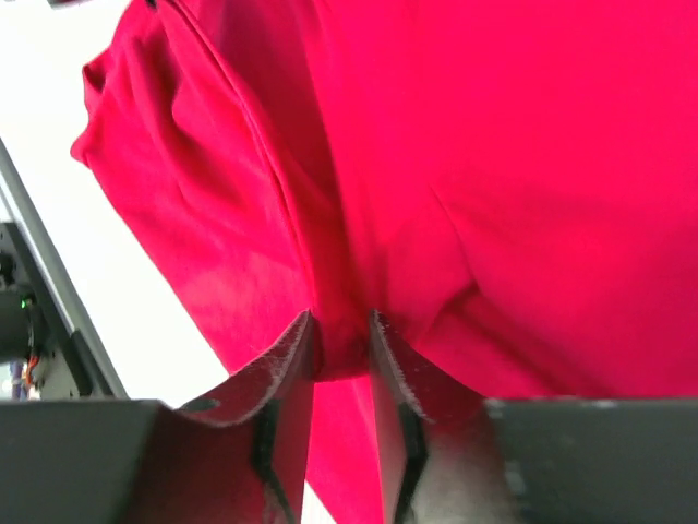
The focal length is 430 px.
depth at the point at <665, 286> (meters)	0.114
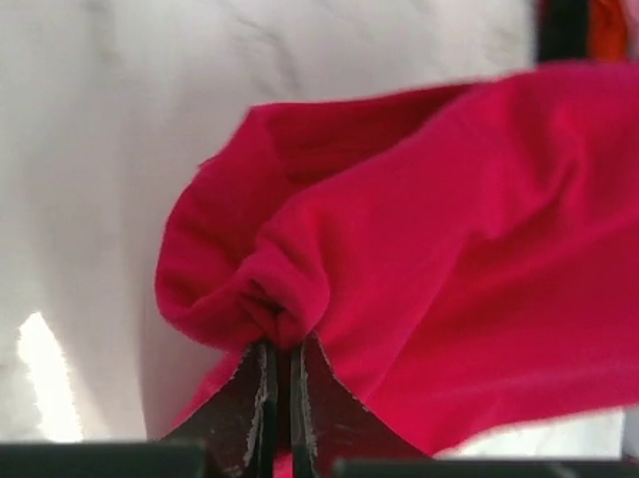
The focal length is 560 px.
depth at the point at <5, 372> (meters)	0.175
